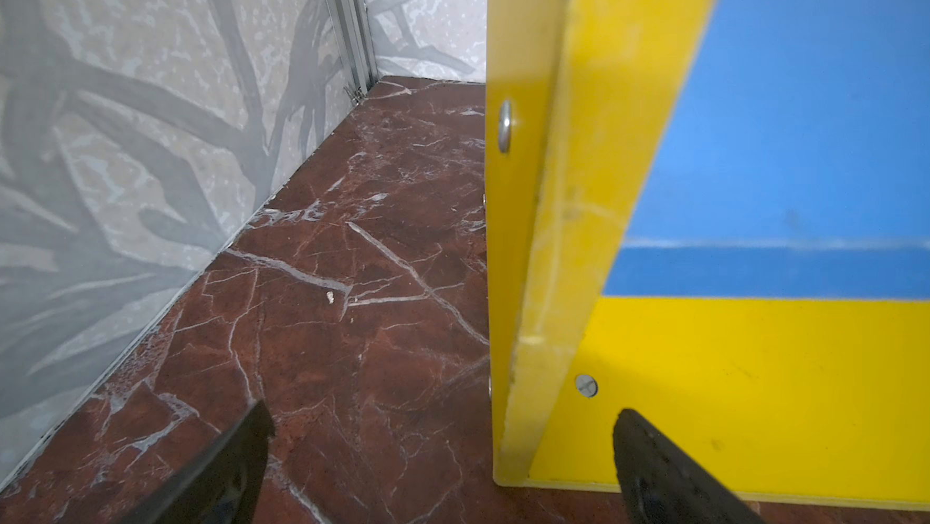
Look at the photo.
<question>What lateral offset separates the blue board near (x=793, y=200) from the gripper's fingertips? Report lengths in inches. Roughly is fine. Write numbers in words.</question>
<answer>right: two inches</answer>
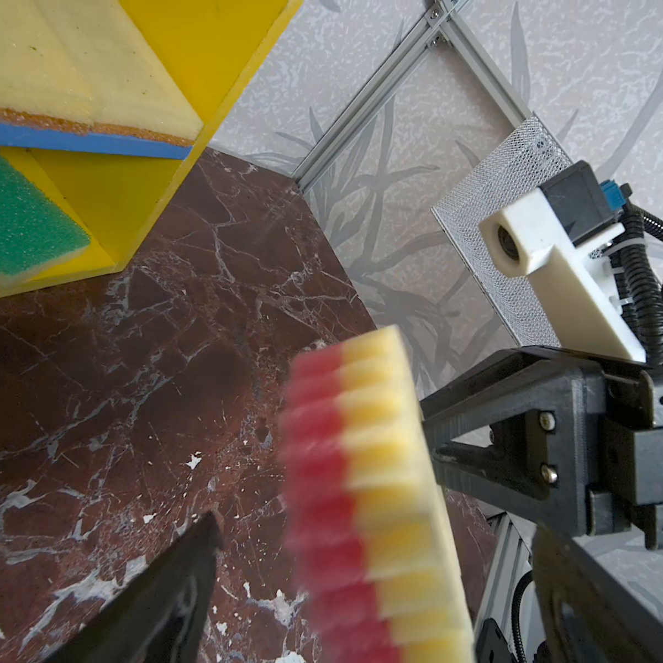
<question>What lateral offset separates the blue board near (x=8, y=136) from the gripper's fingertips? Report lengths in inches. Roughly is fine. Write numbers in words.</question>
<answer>left: six inches</answer>
